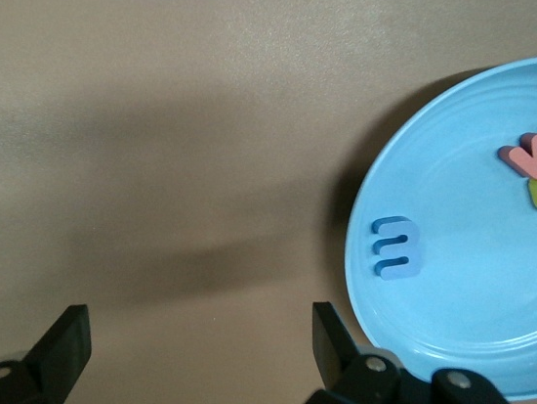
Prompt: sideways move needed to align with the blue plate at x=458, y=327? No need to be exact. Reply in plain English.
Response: Roughly 16 cm to the right.

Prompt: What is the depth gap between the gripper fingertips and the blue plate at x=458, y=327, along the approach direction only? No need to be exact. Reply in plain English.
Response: The blue plate at x=458, y=327: 6 cm.

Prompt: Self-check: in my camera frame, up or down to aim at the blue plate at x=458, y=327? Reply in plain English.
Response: Shift down, then it points at the blue plate at x=458, y=327.

